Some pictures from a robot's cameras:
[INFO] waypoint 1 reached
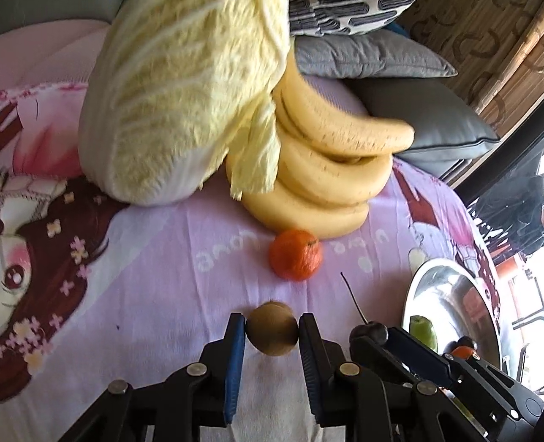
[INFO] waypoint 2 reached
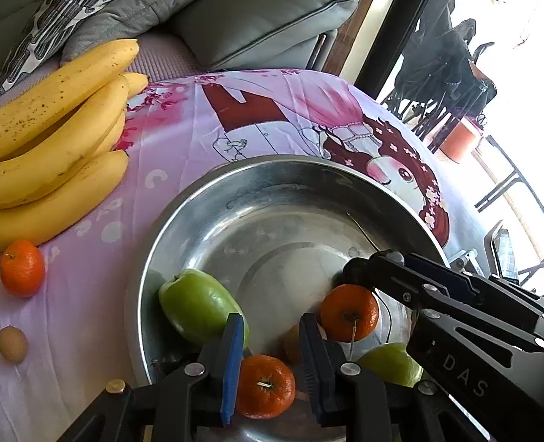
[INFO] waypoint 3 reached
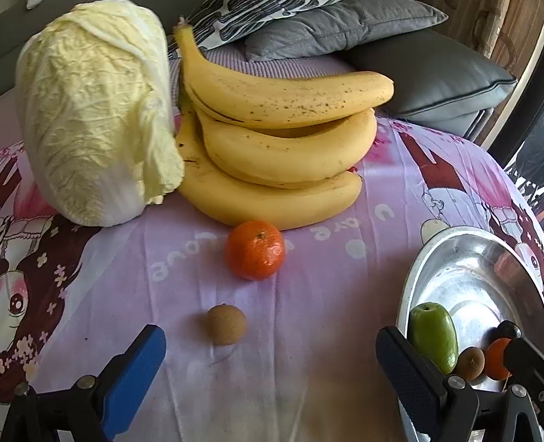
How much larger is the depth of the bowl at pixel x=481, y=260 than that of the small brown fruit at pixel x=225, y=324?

About 5.8cm.

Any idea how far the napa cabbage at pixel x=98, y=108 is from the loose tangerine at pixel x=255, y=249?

Just about 12.2cm.

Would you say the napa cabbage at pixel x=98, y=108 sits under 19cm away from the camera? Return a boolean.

true

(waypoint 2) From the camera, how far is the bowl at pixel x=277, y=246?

Estimated at 19.0cm.

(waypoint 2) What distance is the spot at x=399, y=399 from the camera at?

It's roughly 5.9cm from the lens.

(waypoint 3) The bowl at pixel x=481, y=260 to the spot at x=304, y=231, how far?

Looks like 18.7cm.

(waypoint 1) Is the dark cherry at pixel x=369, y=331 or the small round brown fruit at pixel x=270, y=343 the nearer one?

The closer one is the small round brown fruit.

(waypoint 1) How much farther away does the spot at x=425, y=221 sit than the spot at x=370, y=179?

The spot at x=425, y=221 sits 12.1cm further back.

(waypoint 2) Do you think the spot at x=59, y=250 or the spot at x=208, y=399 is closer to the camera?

The spot at x=208, y=399 is in front.

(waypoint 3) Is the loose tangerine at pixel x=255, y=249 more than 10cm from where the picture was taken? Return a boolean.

true

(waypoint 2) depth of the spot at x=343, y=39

50.6cm.

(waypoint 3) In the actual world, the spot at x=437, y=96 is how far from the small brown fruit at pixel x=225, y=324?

It's about 46.8cm.

